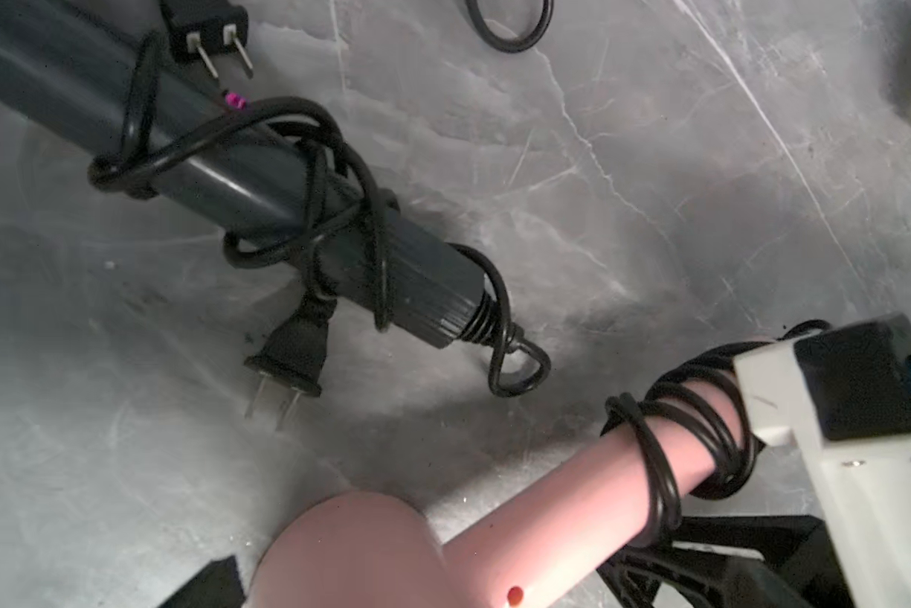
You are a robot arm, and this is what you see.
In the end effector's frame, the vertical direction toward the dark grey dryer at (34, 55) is up.
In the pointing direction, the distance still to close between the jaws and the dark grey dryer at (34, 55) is 3 in.
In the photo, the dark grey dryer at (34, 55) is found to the left of the gripper.
